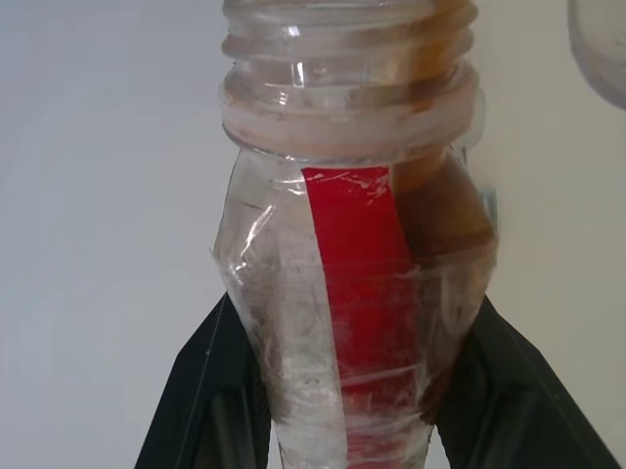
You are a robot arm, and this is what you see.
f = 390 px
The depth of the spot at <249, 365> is 2.6 inches.
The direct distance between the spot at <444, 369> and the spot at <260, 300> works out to 1.4 inches.
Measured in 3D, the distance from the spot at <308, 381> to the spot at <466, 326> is 1.1 inches.
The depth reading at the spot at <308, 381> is 2.6 inches.
